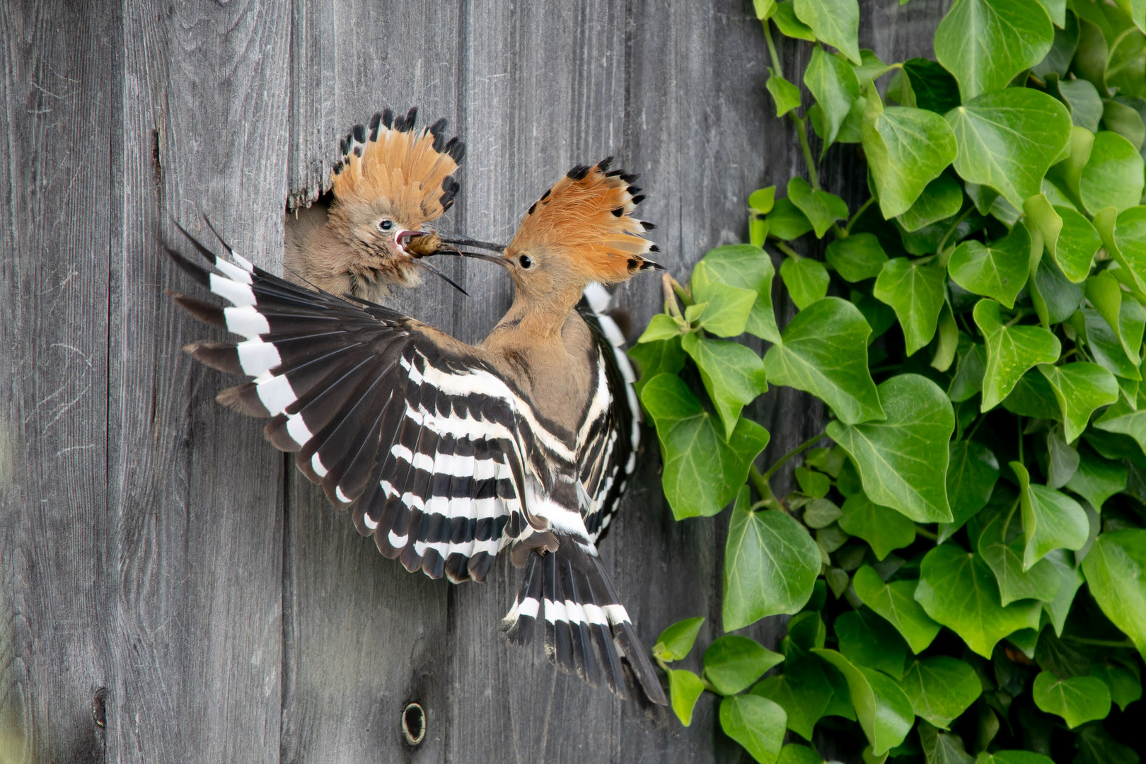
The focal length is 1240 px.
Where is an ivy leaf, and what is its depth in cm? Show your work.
Location: (904, 448)
Opposite edges: (898, 375), (912, 519)
Size in pixels = sqrt((912 - 898)^2 + (519 - 375)^2) = 145 px
Physical size: about 6.3 cm
Distance from the camera = focal length * physical size / size in pixels = 1240 * 6.3 / 145 = 53.9 cm
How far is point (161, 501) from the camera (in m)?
0.413
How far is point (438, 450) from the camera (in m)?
0.433
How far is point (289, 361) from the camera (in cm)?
39.8
